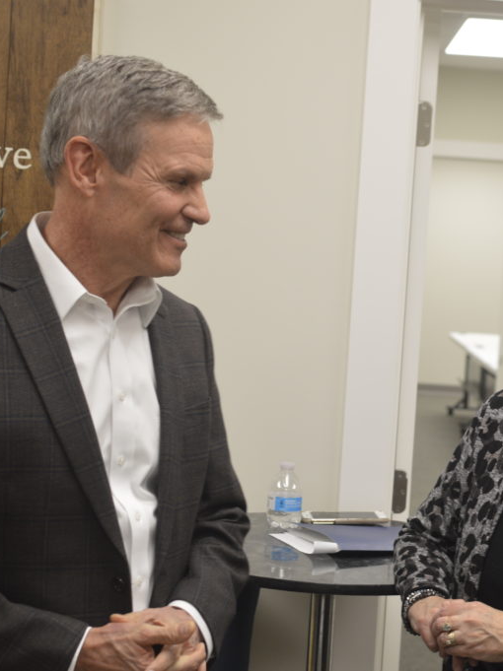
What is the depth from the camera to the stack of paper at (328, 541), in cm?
244.5
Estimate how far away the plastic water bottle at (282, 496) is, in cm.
266.0
